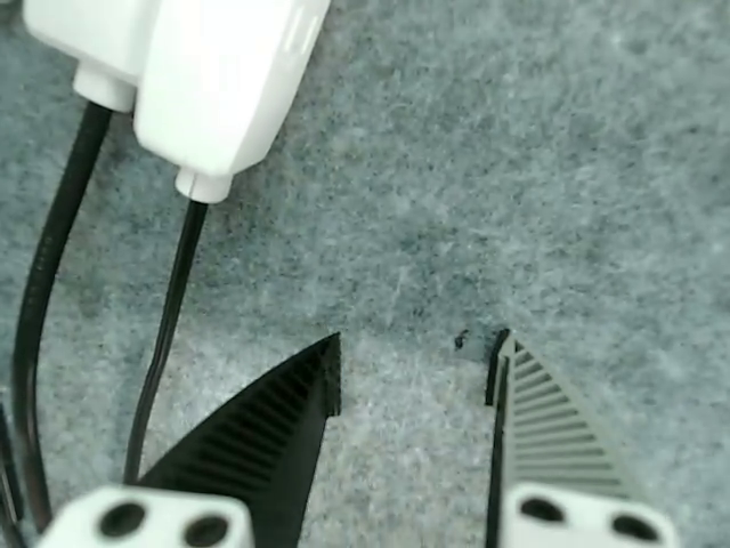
How far do you reckon point column 298, row 437 is from point column 209, row 347 (m)? Return JSON. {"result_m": 0.041}
Is the camera closer to point column 445, row 462 than to point column 249, row 467? Return JSON. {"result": false}
Depth of point column 162, row 30 from the viewer (m)? Return JSON. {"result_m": 0.083}
Of point column 209, row 347 and point column 298, row 437, which sits deeper in the scene? Return JSON. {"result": "point column 209, row 347"}
Not the pixel distance, the real one: how far is point column 18, row 212 from point column 445, row 462 (m)? Return JSON. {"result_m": 0.117}
Report the depth value at point column 18, row 212. Answer in m. Return JSON. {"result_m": 0.120}
